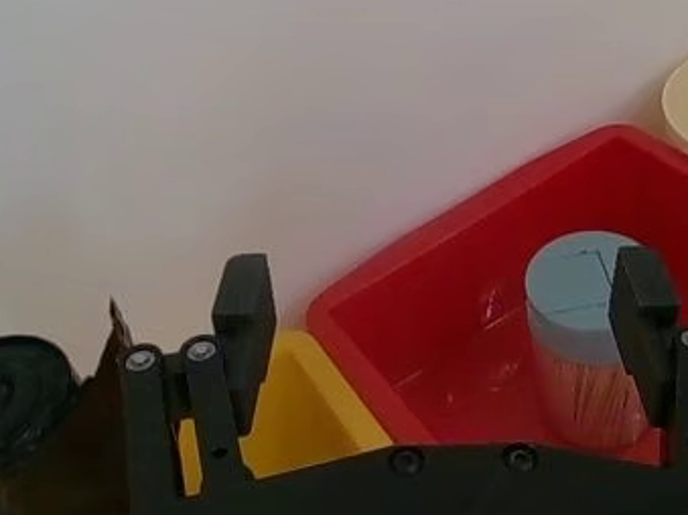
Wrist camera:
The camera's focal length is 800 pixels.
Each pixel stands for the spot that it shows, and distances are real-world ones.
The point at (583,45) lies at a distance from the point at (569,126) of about 1.6 inches.
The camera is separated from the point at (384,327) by 13.9 inches.
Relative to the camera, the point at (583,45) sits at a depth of 13.8 inches.
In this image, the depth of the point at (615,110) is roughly 15.1 inches.
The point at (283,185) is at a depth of 12.3 inches.
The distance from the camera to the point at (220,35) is 10.6 inches.
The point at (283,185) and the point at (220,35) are 2.6 inches apart.
